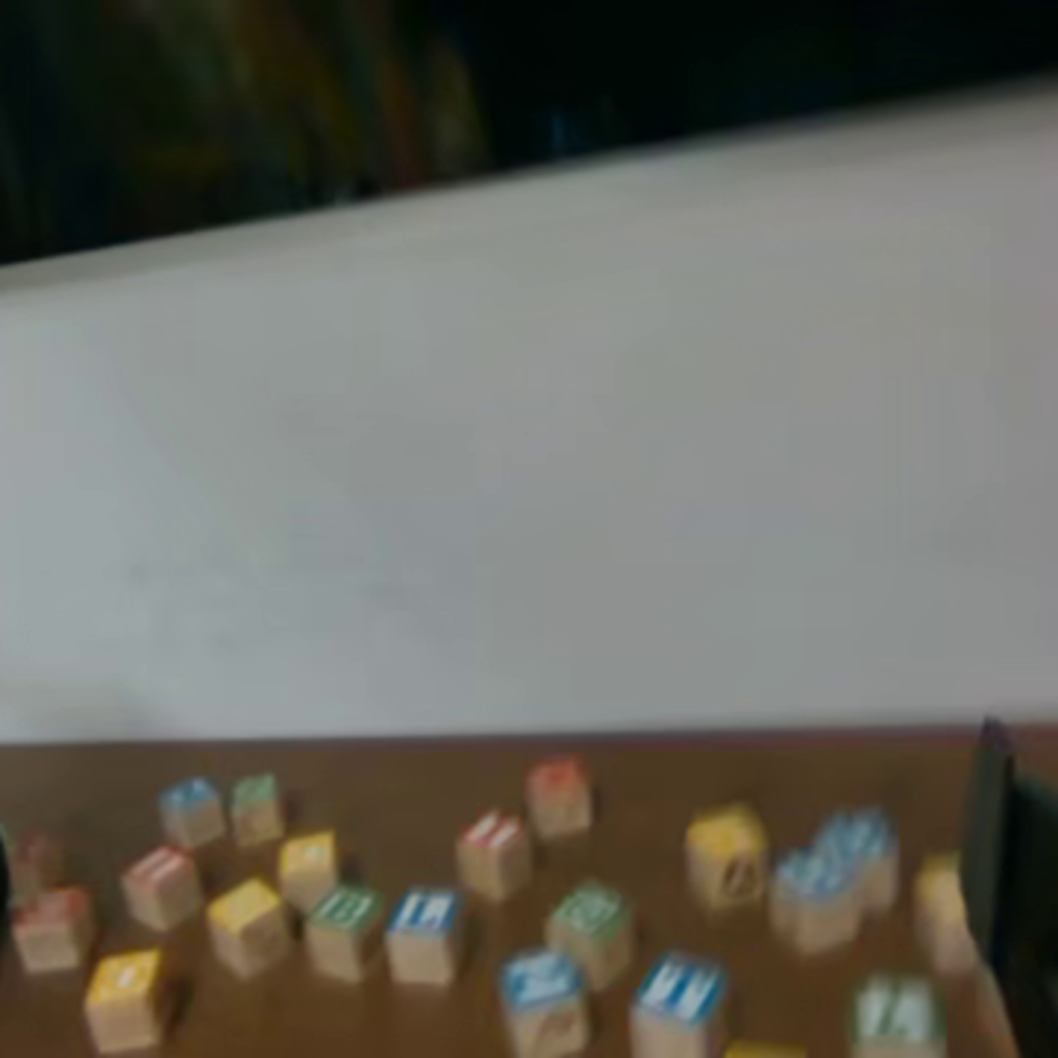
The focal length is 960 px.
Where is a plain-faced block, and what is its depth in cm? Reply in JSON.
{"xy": [545, 997], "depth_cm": 40.9}
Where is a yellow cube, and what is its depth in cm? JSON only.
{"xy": [727, 847], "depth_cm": 48.6}
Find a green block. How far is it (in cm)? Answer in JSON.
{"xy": [348, 909], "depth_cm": 48.6}
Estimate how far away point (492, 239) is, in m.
0.598
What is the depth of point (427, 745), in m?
0.698
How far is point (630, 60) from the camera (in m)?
0.558
